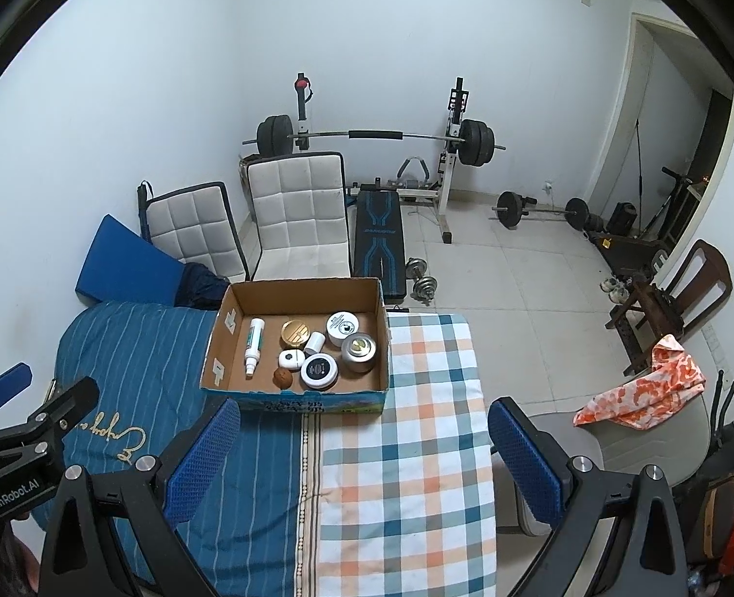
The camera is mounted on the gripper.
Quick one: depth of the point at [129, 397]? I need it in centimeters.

I'd say 52.1 centimeters.

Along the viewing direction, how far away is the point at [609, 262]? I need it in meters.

Close to 1.926 meters.

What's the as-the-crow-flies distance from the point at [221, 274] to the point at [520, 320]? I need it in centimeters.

Straight line: 159.9 centimeters.

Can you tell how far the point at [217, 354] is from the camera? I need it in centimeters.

Depth: 53.7 centimeters.

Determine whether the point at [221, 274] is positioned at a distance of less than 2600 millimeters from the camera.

yes

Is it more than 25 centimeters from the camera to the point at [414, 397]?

yes

